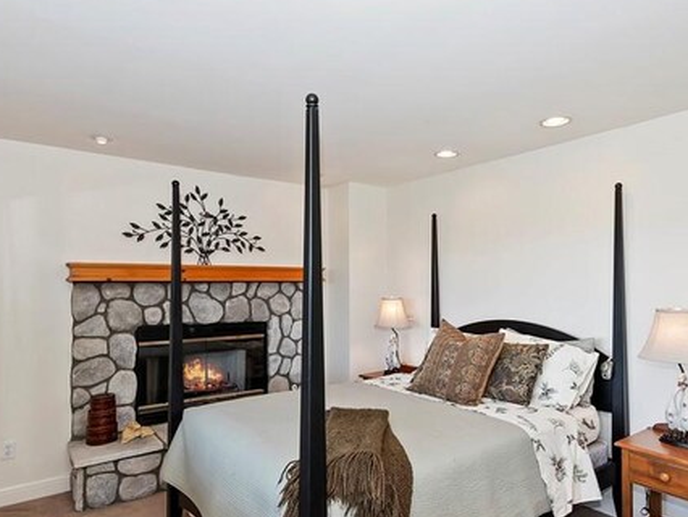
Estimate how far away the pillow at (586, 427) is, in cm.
277.8
